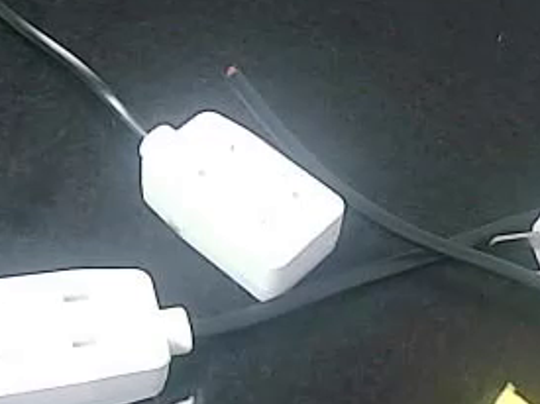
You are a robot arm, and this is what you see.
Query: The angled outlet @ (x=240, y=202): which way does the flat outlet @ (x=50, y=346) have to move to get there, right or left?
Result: right
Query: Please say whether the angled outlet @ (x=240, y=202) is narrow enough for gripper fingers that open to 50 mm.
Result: yes
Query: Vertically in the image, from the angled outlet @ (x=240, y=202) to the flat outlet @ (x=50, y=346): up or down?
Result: down
